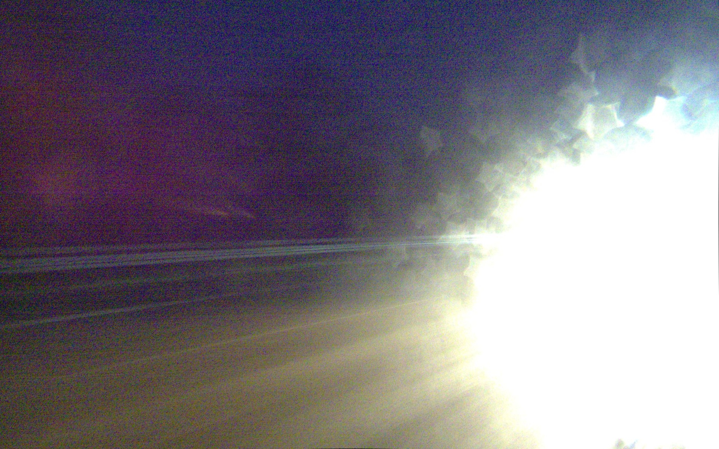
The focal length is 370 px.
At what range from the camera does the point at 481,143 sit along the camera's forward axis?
29.5 meters

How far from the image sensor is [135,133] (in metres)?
14.4

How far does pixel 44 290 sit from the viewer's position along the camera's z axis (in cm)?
790

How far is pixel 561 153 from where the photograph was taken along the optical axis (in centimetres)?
4254

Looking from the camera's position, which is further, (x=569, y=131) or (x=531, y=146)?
(x=569, y=131)

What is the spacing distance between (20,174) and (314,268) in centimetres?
948

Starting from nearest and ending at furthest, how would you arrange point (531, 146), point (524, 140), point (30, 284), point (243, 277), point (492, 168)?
point (30, 284) < point (243, 277) < point (524, 140) < point (492, 168) < point (531, 146)

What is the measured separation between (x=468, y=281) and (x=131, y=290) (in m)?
8.54

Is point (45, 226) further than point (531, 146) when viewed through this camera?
No

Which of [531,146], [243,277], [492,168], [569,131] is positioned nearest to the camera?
[243,277]

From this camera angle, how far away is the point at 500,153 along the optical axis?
32.2m

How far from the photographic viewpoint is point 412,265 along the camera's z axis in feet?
43.0

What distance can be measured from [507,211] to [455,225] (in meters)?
4.39

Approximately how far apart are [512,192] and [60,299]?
3169cm

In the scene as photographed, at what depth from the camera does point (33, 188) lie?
12280 millimetres

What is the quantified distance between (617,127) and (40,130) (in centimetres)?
4730

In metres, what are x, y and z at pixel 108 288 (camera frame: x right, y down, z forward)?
(-5.82, 1.56, 8.80)

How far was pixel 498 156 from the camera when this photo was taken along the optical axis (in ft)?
97.1

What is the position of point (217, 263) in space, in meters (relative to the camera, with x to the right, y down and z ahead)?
(-4.69, 1.44, 12.68)

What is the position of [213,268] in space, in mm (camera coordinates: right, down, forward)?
(-4239, 1377, 11143)

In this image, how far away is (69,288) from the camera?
8202mm

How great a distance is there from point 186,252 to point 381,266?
240 inches

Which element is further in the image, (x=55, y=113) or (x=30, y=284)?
(x=55, y=113)
